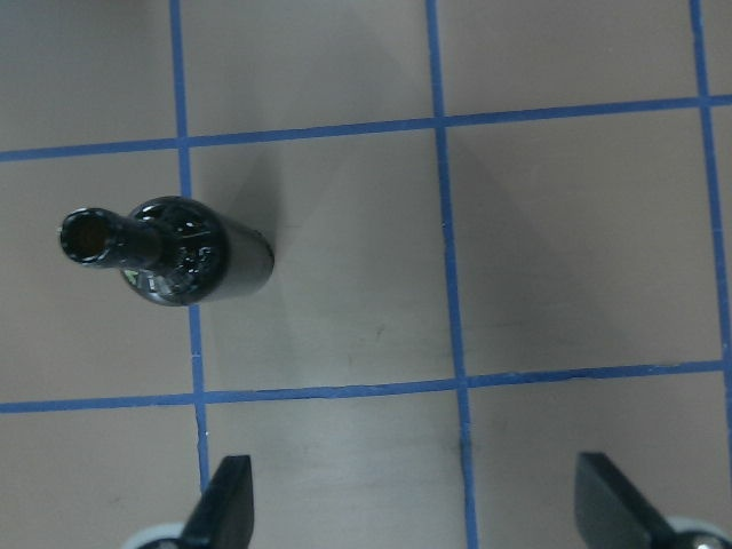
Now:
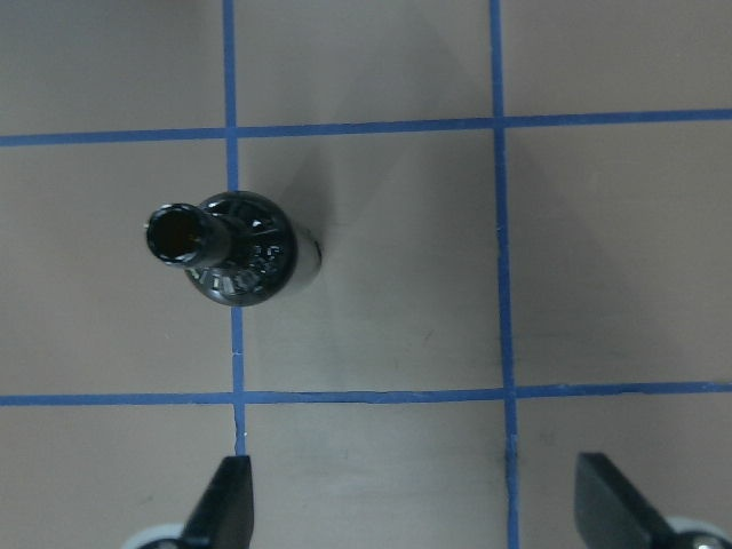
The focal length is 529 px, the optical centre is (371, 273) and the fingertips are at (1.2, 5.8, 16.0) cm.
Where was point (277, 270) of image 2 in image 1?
[210, 270]
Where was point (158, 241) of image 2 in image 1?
[71, 244]
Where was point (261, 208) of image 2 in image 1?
[193, 212]
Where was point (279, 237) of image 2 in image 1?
[211, 238]
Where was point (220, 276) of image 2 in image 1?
[153, 277]
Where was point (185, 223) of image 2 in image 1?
[97, 226]
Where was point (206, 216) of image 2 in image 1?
[125, 220]
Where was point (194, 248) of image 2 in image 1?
[105, 249]
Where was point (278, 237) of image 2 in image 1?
[210, 239]
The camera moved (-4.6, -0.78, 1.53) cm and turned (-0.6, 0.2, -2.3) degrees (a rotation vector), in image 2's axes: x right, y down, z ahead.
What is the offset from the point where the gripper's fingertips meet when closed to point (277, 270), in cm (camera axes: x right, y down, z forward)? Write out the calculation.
In image 1: (210, 270)
Lens distortion: small
Corrected for the turn = (210, 270) rotated by (0.6, -0.2, 2.3) degrees = (208, 258)
Disparity in x = 208 − 277 = -69 px
Pixels from centre = 208 − 371 = -163 px
Depth = (focal length × move right − pixels from centre × move ahead) ÷ disparity = (529 × (-4.6) − (-163) × 1.53) ÷ (-69) = (-2433.4 − (-249.39)) ÷ (-69) = -2184.01 ÷ (-69) = 31.7 cm
Right of the camera = (x − centre x) × depth ÷ focal length = (277 − 371) × 31.7 ÷ 529 = -5.6 cm
Down from the camera = (y − centre y) × depth ÷ focal length = (270 − 273) × 31.7 ÷ 529 = -0.2 cm
From the fingertips = (right, down, depth) − fingertips = (-5.6, -0.2, 31.7) − (1.2, 5.8, 16.0) = (-6.8, -6.0, 15.7) cm
Would closing now pinch that exact spot? no
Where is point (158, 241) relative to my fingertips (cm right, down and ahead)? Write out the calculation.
In image 1: (71, 244)
Lens distortion: small
Corrected for the turn = (71, 244) rotated by (0.6, -0.2, 2.3) degrees = (70, 226)
Disparity in x = 70 − 158 = -88 px
Pixels from centre = 70 − 371 = -301 px
Depth = (focal length × move right − pixels from centre × move ahead) ÷ disparity = (529 × (-4.6) − (-301) × 1.53) ÷ (-88) = (-2433.4 − (-460.53)) ÷ (-88) = -1972.87 ÷ (-88) = 22.4 cm
Right of the camera = (x − centre x) × depth ÷ focal length = (158 − 371) × 22.4 ÷ 529 = -9.0 cm
Down from the camera = (y − centre y) × depth ÷ focal length = (241 − 273) × 22.4 ÷ 529 = -1.4 cm
From the fingertips = (right, down, depth) − fingertips = (-9.0, -1.4, 22.4) − (1.2, 5.8, 16.0) = (-10.2, -7.2, 6.4) cm
Would closing now pinch that exact spot? no
